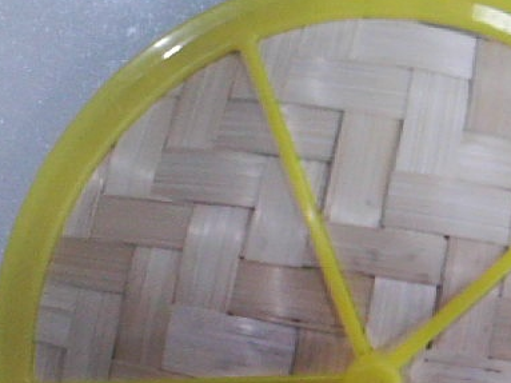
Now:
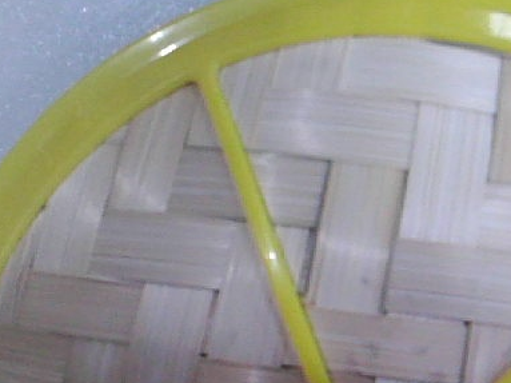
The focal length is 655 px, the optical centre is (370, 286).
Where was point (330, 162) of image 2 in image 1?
[343, 112]
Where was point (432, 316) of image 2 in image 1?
[420, 231]
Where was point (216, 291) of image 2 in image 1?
[252, 209]
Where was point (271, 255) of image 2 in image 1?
[296, 181]
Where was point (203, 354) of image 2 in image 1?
[241, 256]
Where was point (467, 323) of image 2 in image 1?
[447, 237]
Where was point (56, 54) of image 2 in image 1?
[121, 30]
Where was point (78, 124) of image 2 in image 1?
[144, 81]
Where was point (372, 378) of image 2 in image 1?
[372, 277]
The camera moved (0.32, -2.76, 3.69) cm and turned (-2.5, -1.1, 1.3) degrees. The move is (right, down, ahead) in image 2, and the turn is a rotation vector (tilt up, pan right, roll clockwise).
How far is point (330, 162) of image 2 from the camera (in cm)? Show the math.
Same point in image 1: (343, 112)
Lens distortion: small
With the camera's turn undone = (343, 112) rotated by (2.5, 1.1, -1.3) degrees = (351, 82)
Disparity in y = 82 - 162 = -80 px
Pixels from centre = 82 - 286 = -204 px
Depth = (focal length * move down - pixels from centre * move ahead) / disparity = (655 * (-2.76) - (-204) * 3.69) / (-80) = (-1807.8 - (-752.76)) / (-80) = -1055.04 / (-80) = 13.2 cm
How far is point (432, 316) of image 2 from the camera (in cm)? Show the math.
Same point in image 1: (420, 231)
Lens distortion: small
With the camera's turn undone = (420, 231) rotated by (2.5, 1.1, -1.3) degrees = (431, 201)
Disparity in y = 201 - 316 = -115 px
Pixels from centre = 201 - 286 = -85 px
Depth = (focal length * move down - pixels from centre * move ahead) / disparity = (655 * (-2.76) - (-85) * 3.69) / (-115) = (-1807.8 - (-313.65)) / (-115) = -1494.15 / (-115) = 13.0 cm
